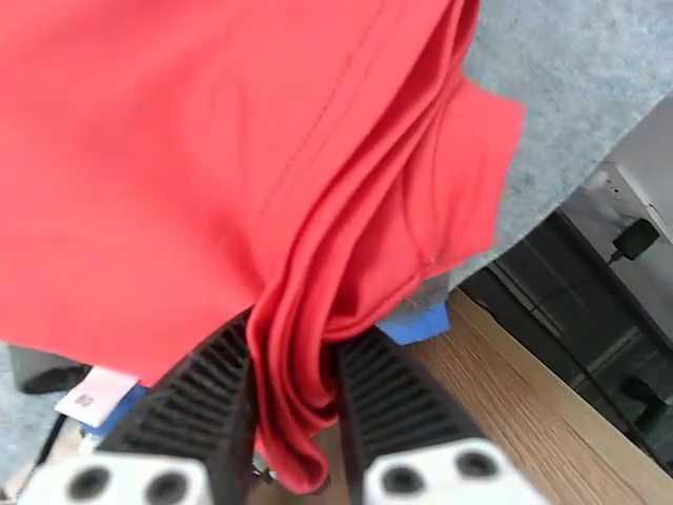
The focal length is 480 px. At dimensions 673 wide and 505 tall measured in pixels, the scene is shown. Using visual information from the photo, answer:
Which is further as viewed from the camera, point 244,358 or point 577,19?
point 577,19

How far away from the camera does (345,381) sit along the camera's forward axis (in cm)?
10.2

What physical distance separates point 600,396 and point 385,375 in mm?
797

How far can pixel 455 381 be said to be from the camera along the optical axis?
1.100 ft

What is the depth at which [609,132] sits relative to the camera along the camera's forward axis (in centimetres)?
22.6

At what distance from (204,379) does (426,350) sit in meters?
0.305

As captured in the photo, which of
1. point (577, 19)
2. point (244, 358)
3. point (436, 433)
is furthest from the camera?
point (577, 19)

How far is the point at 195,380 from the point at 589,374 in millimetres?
780

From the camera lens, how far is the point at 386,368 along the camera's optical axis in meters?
0.103

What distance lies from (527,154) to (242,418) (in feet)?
0.614

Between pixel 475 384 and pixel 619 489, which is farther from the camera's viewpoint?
pixel 475 384

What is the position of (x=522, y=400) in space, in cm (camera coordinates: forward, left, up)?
(29.1, -11.7, -9.4)

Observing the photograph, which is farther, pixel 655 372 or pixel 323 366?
pixel 655 372

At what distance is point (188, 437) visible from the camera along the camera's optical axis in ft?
0.276

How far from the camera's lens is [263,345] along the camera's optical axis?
0.114 m

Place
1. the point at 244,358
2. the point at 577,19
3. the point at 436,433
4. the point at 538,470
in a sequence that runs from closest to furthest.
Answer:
the point at 436,433, the point at 244,358, the point at 577,19, the point at 538,470

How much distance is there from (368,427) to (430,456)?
0.014 metres

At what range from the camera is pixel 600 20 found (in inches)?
8.40

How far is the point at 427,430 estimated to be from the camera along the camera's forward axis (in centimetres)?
8.6

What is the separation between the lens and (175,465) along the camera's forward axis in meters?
0.075

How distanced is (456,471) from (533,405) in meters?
0.238

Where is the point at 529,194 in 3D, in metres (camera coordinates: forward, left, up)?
(0.230, -0.096, 0.025)

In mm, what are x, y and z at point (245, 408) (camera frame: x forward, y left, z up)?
(95, 17, -32)
